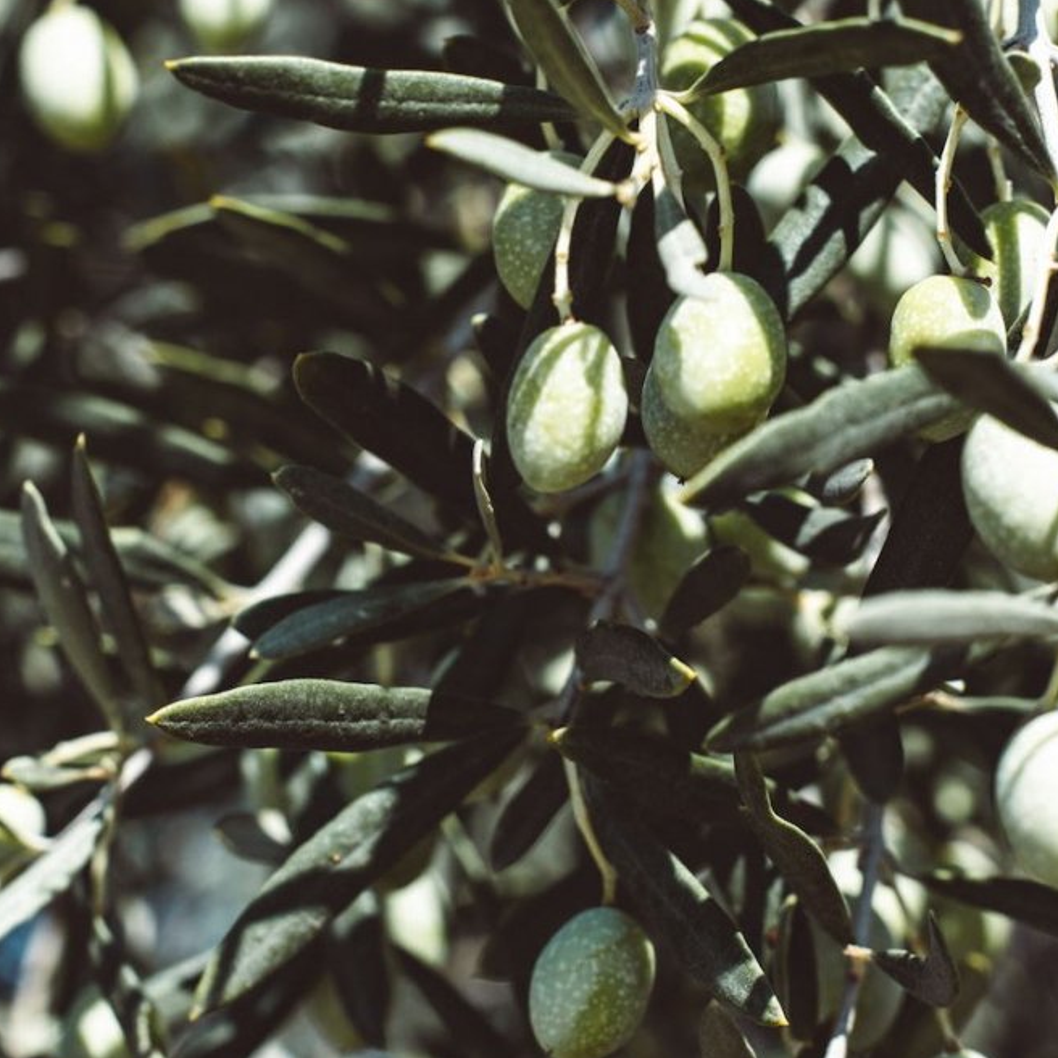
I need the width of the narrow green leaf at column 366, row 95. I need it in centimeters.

0.8

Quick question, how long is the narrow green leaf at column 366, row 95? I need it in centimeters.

5.2

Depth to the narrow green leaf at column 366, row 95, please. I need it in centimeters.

27.5

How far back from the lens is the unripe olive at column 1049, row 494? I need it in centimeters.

23.8

